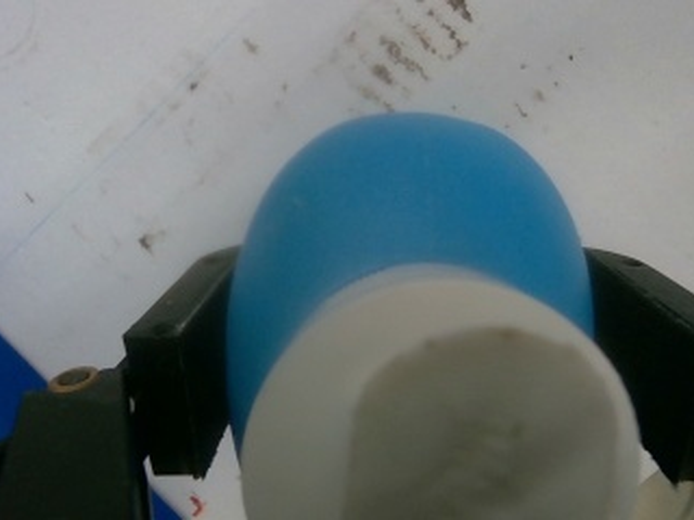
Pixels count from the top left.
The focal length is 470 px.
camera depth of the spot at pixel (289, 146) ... 9 in
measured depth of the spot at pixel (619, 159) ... 8 in
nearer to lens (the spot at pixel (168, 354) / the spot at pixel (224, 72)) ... the spot at pixel (168, 354)
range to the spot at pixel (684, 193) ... 8 in
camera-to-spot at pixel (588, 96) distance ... 8 in
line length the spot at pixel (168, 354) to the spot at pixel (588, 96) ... 8 in
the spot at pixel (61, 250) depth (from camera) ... 9 in
